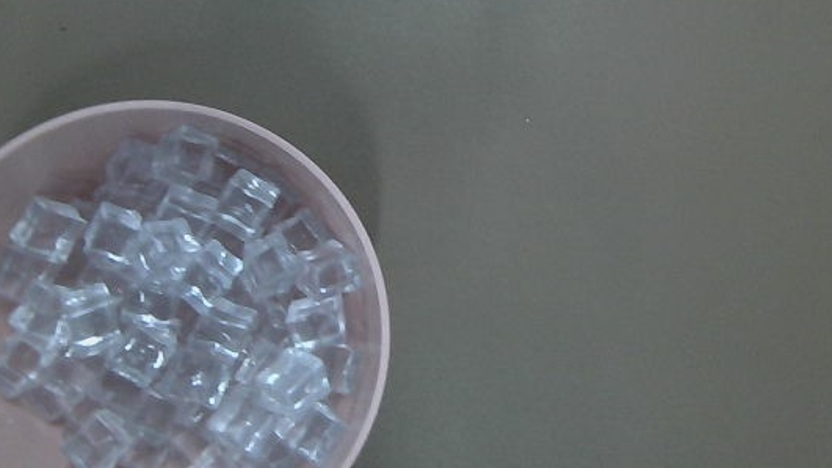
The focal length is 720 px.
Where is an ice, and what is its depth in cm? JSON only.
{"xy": [49, 227], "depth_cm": 33.2}
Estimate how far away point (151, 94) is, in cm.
39.4
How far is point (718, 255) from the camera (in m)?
0.41
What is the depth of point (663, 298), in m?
0.41
